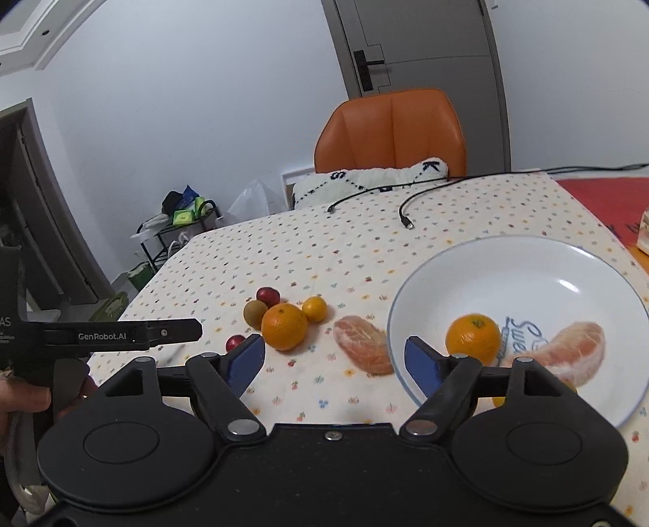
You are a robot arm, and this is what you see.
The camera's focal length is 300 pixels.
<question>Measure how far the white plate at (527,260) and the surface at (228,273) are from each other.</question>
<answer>37.4cm</answer>
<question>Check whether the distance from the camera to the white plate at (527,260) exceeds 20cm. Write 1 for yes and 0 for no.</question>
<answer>1</answer>
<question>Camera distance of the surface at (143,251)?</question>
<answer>195.2cm</answer>
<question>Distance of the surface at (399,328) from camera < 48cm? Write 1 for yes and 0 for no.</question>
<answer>1</answer>
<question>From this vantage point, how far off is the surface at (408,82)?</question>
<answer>137.4cm</answer>
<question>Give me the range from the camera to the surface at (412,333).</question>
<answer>21.1cm</answer>
